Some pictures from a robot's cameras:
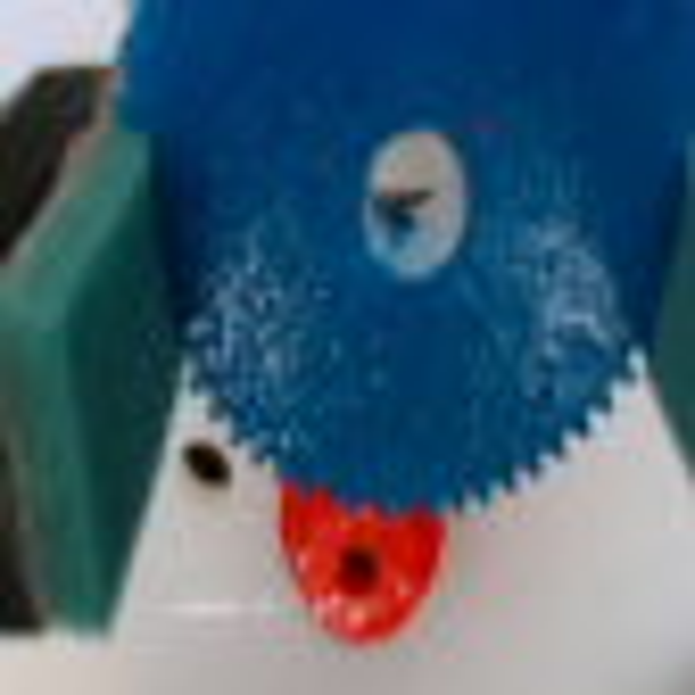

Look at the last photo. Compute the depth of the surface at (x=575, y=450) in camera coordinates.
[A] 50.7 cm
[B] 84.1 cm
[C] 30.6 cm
[C] 30.6 cm
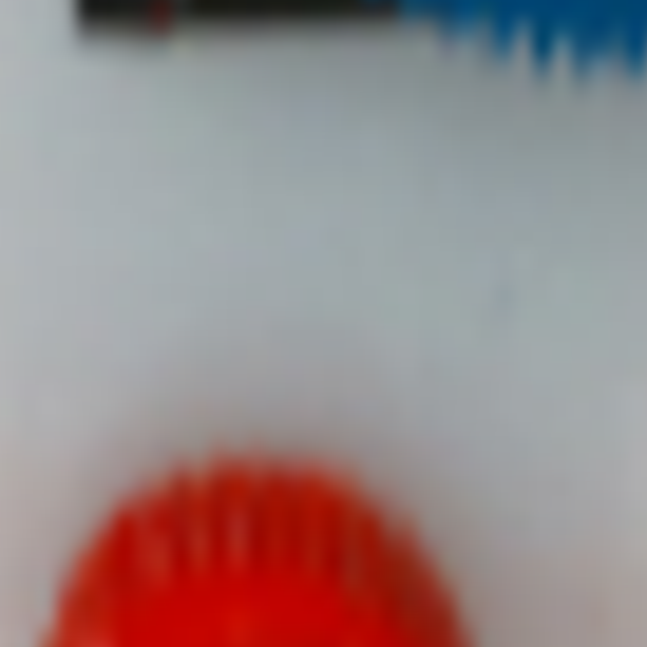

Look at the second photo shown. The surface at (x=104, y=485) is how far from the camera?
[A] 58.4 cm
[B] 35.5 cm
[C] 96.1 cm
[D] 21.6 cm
[B] 35.5 cm
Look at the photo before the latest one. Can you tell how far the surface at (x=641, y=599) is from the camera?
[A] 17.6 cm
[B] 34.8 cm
[B] 34.8 cm
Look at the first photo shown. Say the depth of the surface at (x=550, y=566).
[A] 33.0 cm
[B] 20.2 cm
[A] 33.0 cm
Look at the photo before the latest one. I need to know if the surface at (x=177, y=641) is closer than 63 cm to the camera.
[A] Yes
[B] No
[A] Yes
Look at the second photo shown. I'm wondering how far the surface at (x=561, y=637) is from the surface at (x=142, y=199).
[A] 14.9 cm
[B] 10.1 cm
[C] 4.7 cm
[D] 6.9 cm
[A] 14.9 cm
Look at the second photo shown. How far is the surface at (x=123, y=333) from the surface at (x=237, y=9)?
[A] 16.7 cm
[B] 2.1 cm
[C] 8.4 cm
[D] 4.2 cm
[C] 8.4 cm
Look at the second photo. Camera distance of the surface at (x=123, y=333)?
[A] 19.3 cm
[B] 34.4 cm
[B] 34.4 cm
